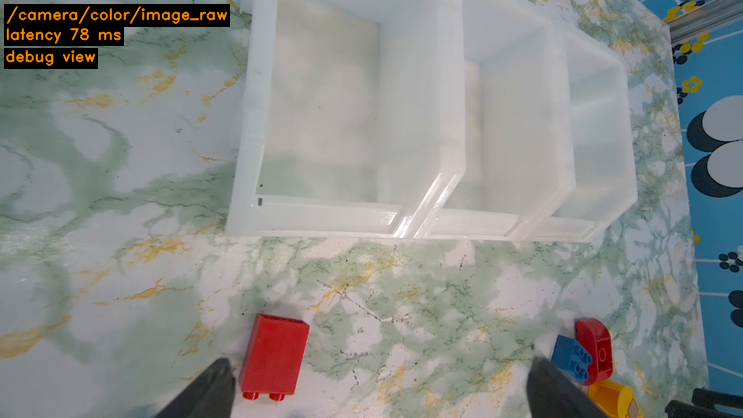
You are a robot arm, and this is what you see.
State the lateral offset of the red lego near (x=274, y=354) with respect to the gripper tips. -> left 2.4 inches
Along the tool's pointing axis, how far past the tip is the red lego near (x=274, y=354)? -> 3.0 inches
